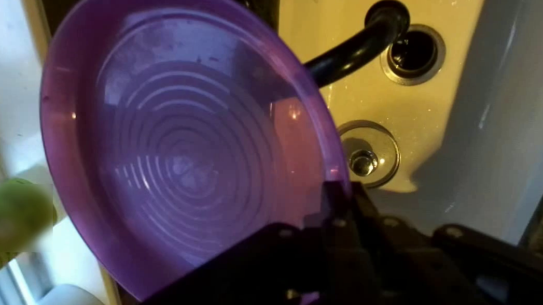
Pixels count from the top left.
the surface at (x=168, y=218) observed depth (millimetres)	280
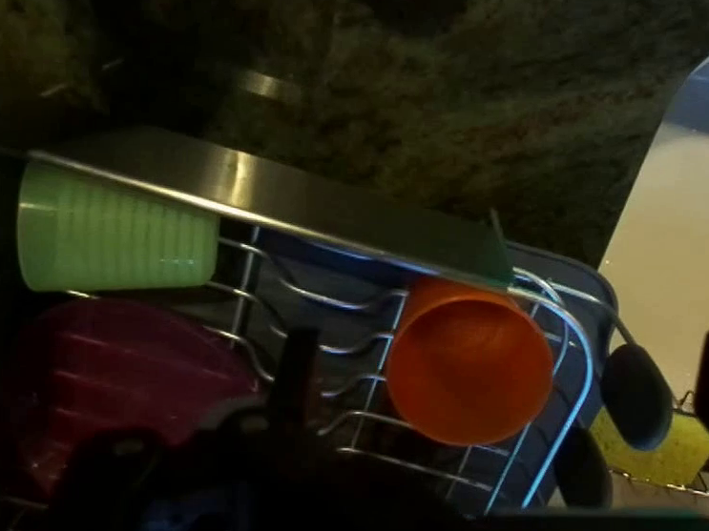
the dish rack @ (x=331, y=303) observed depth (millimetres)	429
